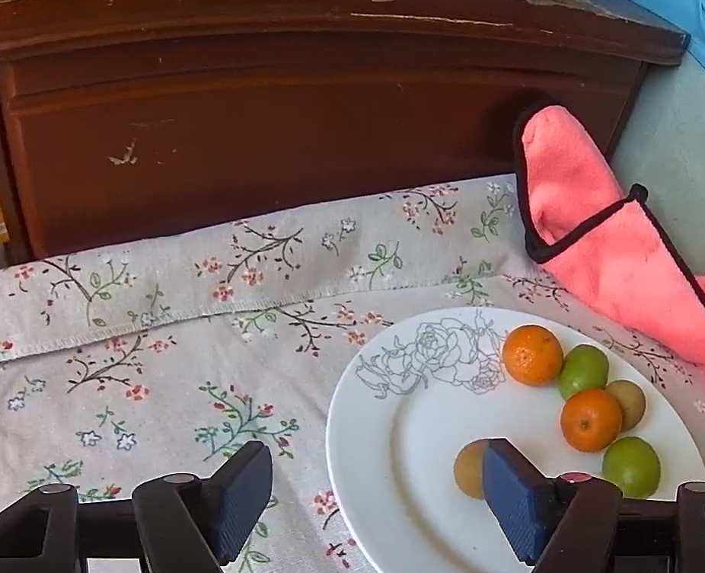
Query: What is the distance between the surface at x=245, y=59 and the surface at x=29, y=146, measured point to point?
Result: ~12.0cm
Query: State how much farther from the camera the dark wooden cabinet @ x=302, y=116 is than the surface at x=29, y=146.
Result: ~5.6cm
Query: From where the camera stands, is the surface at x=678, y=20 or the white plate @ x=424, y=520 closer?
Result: the white plate @ x=424, y=520
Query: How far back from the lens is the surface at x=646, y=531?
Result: ~8.1cm
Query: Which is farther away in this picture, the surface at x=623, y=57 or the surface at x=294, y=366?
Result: the surface at x=623, y=57
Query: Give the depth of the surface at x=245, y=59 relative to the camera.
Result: ~26.8cm
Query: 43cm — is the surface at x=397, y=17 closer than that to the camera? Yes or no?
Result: yes
